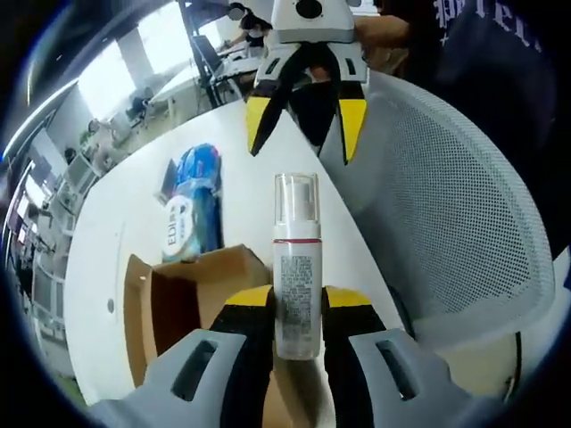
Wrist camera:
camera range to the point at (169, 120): 2622 millimeters
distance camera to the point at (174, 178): 381 millimeters
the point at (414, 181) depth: 215 millimeters
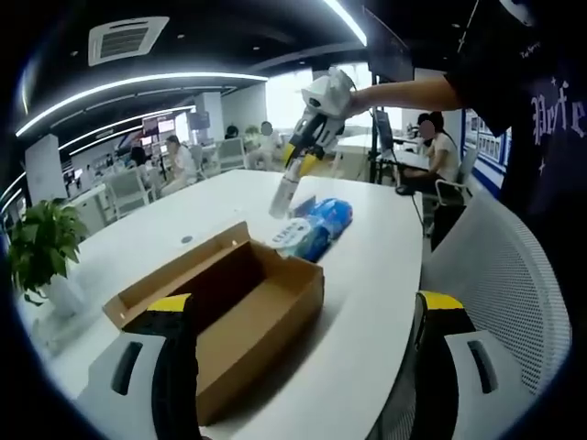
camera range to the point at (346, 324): 267 millimeters
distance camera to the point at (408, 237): 460 millimeters
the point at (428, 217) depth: 1680 millimeters
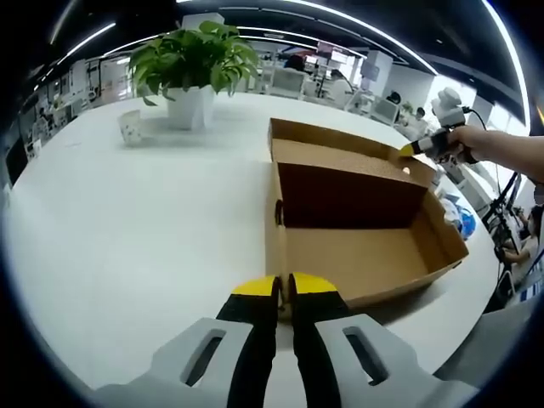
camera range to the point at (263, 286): 92 millimeters
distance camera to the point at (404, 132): 2686 millimeters
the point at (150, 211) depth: 222 millimeters
